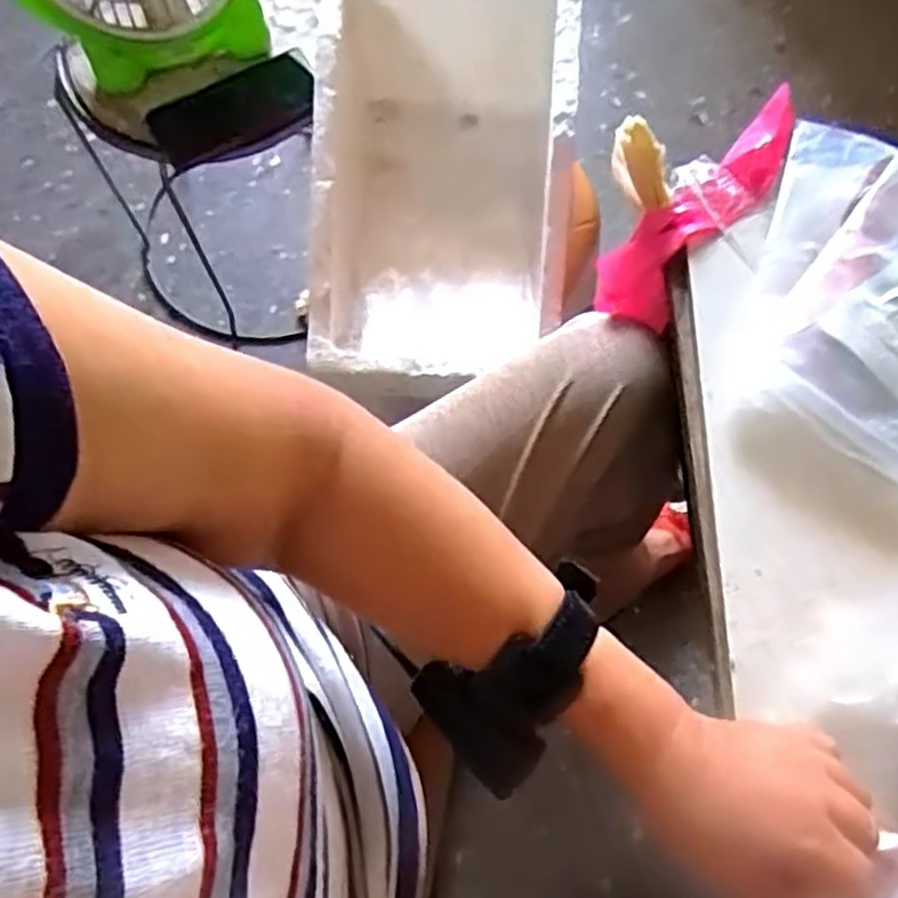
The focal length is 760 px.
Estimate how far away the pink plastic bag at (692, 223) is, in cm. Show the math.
Edge pixels: (790, 89), (611, 319)
Real size ≈ 18.6 cm
Apparent size = √((790 − 611)² + (319 − 89)²) = 291 px
Depth = focal length × real size / apparent size = 760 × 18.6 / 291 = 48.6 cm
